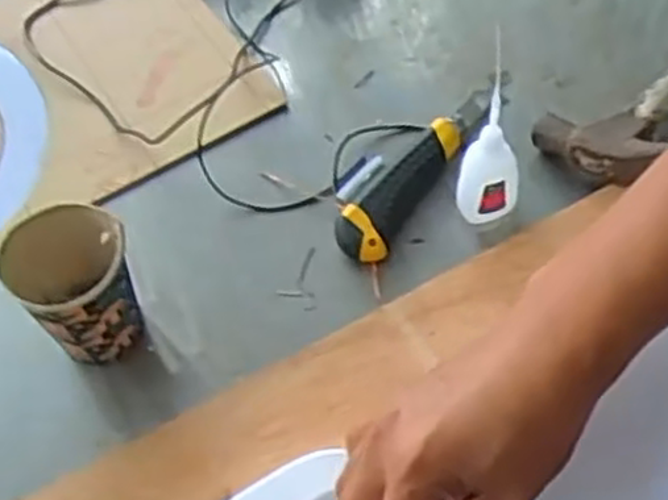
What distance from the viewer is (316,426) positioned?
56.5cm

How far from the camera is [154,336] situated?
63.1 cm

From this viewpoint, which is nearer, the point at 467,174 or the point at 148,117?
the point at 467,174

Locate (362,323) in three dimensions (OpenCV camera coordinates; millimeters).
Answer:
(19, 48, 606)

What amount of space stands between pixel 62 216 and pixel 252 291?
0.139m

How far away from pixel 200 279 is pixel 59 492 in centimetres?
17.5

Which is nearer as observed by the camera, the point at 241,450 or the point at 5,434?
the point at 241,450

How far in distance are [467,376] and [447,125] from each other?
0.326 m

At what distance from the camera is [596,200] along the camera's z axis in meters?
0.645

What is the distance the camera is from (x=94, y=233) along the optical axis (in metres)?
0.595

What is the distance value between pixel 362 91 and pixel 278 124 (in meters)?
0.076

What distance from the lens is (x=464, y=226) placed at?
668mm

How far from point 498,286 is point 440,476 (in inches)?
9.80

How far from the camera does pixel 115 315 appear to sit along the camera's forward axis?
0.585m

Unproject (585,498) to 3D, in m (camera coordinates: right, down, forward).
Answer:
(0.150, 0.148, 0.553)

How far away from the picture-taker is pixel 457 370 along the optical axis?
16.14 inches

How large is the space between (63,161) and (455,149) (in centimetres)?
30.1

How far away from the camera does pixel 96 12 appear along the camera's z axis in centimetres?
82.1

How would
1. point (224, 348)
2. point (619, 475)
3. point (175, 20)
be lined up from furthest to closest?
point (175, 20), point (224, 348), point (619, 475)

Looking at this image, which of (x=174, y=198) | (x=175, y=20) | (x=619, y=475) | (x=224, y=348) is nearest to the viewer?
(x=619, y=475)

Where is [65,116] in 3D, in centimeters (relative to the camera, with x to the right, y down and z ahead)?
(-21.6, -10.8, 75.3)

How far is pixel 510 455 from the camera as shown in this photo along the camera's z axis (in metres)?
0.388

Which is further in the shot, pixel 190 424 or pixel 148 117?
pixel 148 117
